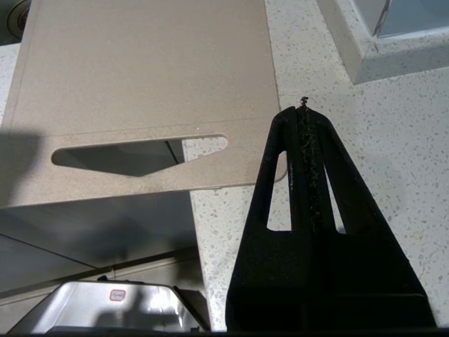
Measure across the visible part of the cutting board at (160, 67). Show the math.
Real size ≈ 25.0 cm
Opposite edges: (15, 67), (273, 67)
Size in pixels = 273 − 15 = 258 px
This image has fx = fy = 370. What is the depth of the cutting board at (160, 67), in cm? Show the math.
Distance from the camera = focal length × real size / size in pixels = 370 × 25.0 / 258 = 35.9 cm
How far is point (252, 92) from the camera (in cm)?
34.6
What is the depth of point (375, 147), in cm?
32.8
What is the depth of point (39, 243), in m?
0.71
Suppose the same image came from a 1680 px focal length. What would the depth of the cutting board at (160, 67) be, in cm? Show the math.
Distance from the camera = focal length × real size / size in pixels = 1680 × 25.0 / 258 = 162.8 cm
